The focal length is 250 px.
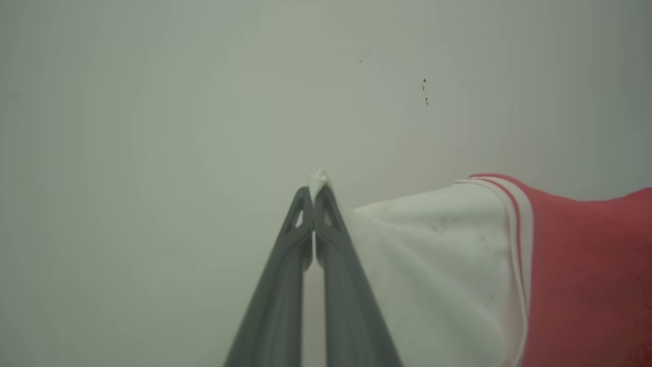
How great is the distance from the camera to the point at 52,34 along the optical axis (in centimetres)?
26.3

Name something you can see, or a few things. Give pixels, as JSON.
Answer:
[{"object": "shirt", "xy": [585, 264]}]
